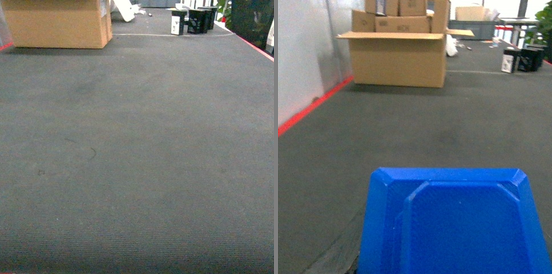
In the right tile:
farther object (pixel (x=523, y=72) | pixel (x=334, y=43)) ... Pixel (x=523, y=72)
pixel (x=451, y=196) distance to camera ... 64 millimeters
camera depth of pixel (x=335, y=190) ... 515 millimeters
